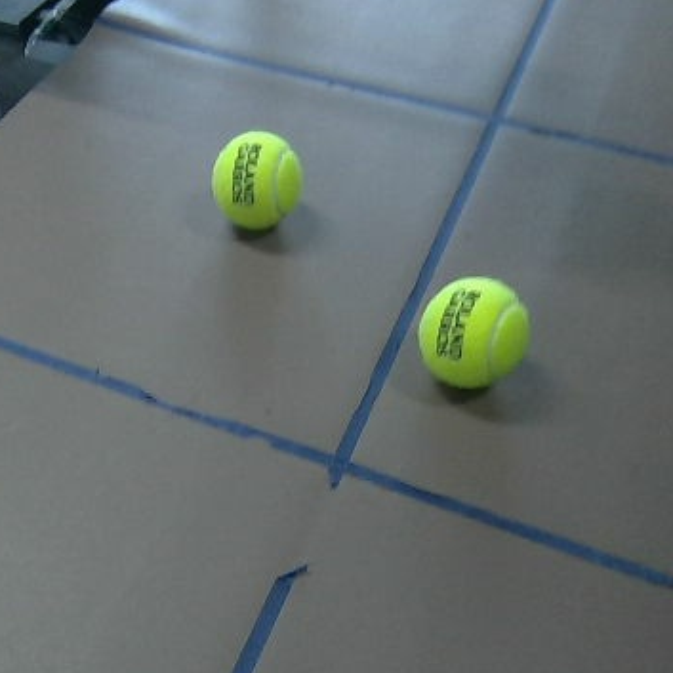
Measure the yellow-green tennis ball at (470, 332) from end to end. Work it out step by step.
Physical size: about 6.9 cm
Edges: (418, 332), (529, 332)
Size in the image = 529 - 418 = 111 px
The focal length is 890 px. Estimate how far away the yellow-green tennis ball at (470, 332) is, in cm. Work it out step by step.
Depth = focal length * physical size / size in the image = 890 * 6.9 / 111 = 55.3 cm
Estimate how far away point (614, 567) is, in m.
0.51
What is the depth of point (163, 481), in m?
0.56
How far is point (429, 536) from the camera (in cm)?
52.7
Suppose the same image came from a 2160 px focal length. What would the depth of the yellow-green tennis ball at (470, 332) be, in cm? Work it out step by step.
Depth = focal length * physical size / size in the image = 2160 * 6.9 / 111 = 134.3 cm
